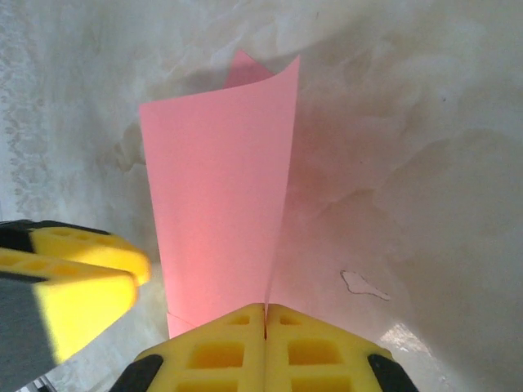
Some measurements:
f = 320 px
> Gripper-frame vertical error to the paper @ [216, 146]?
32 mm up.
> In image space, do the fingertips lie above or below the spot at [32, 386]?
Above.
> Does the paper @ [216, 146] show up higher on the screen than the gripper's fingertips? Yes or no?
Yes.
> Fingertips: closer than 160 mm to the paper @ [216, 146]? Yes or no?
Yes.
